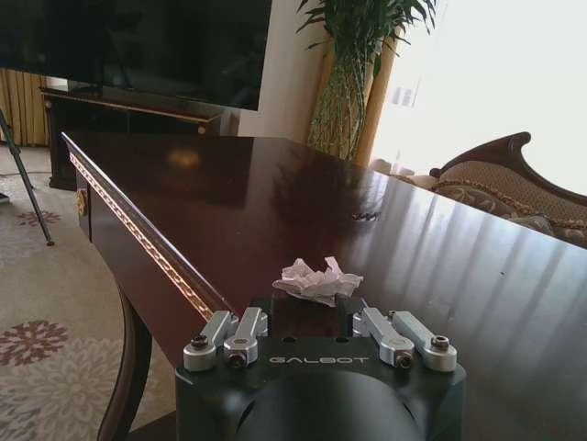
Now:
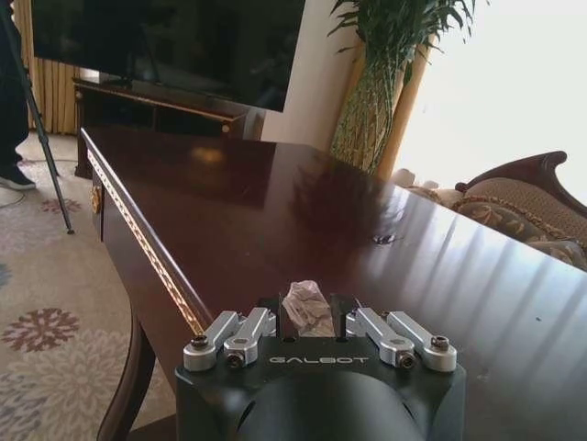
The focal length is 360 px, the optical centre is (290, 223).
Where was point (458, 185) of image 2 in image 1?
[432, 170]
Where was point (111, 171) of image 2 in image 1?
[98, 169]
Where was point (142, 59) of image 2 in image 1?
[111, 65]
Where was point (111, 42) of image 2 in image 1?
[78, 49]
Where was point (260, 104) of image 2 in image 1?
[234, 104]
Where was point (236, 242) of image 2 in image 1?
[225, 224]
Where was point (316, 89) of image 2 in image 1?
[289, 86]
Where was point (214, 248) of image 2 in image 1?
[206, 231]
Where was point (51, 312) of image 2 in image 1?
[38, 325]
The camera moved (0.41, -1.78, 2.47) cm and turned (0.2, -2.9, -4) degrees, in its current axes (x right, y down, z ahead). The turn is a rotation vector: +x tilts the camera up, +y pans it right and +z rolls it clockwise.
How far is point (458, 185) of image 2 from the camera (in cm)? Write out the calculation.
Same point in image 1: (432, 170)
Lens distortion: small
Corrected for the turn = (432, 170) rotated by (-0.2, 2.9, 4) degrees = (457, 181)
Parallax in y = 181 - 185 = -4 px, too small to triangulate
Estimated depth ≈ 177.9 cm
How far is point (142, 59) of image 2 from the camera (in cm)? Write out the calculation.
Same point in image 1: (111, 65)
Lens distortion: small
Corrected for the turn = (111, 65) rotated by (-0.2, 2.9, 4) degrees = (144, 59)
Parallax in x = 144 - 142 = 2 px, too small to triangulate
Estimated depth ≈ 217.9 cm
